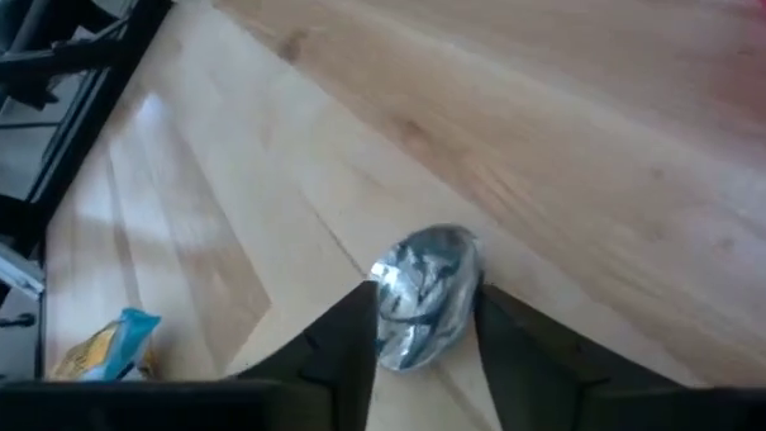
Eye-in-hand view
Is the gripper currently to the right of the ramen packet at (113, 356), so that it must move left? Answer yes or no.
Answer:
yes
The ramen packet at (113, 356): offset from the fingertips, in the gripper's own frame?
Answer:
144 millimeters to the left, 70 millimeters down, 65 millimeters forward
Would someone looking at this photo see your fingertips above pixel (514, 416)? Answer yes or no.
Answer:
yes
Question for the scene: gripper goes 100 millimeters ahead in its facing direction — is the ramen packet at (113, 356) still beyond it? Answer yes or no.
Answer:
no
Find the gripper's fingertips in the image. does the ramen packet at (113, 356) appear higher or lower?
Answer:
lower
